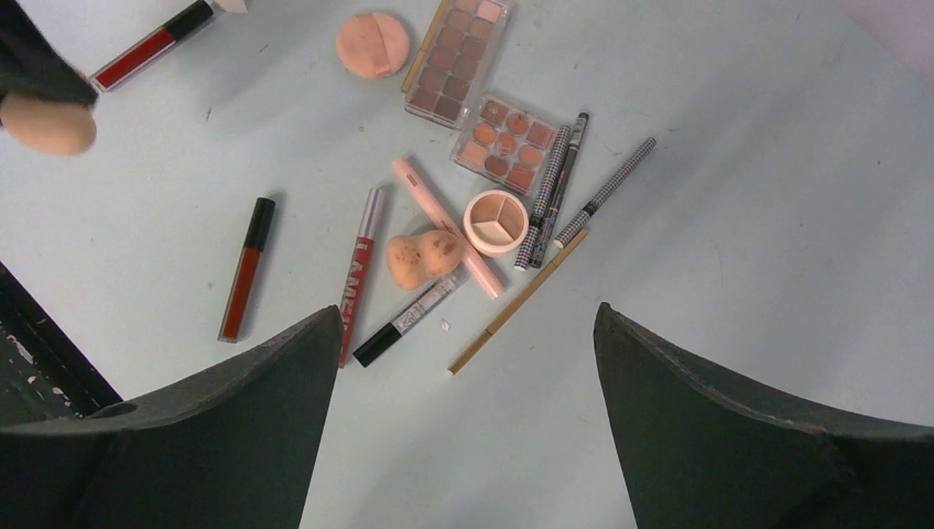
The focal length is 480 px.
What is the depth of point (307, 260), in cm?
34.6
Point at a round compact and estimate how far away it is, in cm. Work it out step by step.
Location: (495, 215)
Edge pixels: (473, 199), (518, 244)
Apparent size = sqrt((518 - 473)^2 + (244 - 199)^2) = 64 px
Physical size: about 4.8 cm
Distance = focal length * physical size / apparent size = 480 * 4.8 / 64 = 36.0 cm
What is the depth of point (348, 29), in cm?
38.0
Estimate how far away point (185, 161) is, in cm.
35.0
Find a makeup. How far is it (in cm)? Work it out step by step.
Location: (258, 231)
Edge pixels: (227, 341), (267, 199)
Apparent size = sqrt((267 - 227)^2 + (341 - 199)^2) = 148 px
Physical size: about 10.3 cm
Distance = focal length * physical size / apparent size = 480 * 10.3 / 148 = 33.4 cm
